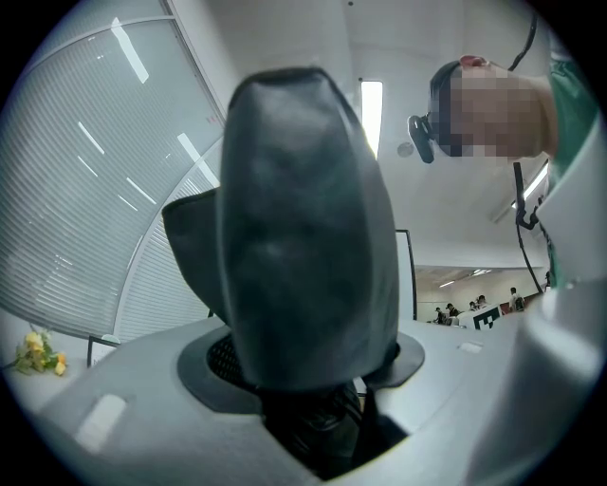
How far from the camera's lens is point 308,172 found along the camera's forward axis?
0.049 m

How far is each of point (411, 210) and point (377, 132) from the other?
1.451 meters

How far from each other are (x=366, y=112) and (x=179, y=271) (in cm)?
208.8

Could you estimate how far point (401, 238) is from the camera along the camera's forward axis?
0.761m

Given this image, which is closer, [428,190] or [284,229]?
[284,229]

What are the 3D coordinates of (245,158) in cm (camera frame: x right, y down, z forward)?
(-2.2, -3.1, 4.7)

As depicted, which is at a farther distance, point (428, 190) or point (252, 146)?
point (428, 190)

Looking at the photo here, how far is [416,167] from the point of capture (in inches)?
56.73

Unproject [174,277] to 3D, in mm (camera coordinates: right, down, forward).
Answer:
(-808, 235, 712)

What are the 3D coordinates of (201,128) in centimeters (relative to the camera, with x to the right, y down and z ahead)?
(-73.7, -81.4, 75.0)

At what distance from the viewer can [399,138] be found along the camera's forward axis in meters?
1.229

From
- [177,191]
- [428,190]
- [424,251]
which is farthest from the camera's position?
[424,251]

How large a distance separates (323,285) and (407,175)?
7.414 feet

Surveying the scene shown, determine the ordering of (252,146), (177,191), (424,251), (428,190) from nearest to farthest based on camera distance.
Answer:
(252,146)
(177,191)
(428,190)
(424,251)

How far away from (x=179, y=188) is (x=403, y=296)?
142.4 centimetres

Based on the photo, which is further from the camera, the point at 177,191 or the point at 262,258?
the point at 177,191

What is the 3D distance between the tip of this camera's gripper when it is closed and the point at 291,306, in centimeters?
6.9

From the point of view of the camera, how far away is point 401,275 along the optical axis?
0.664 metres

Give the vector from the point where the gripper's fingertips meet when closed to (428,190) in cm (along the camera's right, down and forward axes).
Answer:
(180.6, -78.2, 151.4)

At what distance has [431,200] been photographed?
172.8 centimetres

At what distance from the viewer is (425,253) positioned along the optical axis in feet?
7.543

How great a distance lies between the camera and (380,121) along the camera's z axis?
1107 millimetres

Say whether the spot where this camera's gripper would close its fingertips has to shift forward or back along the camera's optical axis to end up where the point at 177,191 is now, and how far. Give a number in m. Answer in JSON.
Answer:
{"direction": "forward", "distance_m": 0.585}

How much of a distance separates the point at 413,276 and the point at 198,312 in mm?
1439

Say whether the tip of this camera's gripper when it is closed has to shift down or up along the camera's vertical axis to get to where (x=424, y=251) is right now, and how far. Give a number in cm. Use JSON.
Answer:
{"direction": "down", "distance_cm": 15.4}

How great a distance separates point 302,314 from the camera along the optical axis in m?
0.049
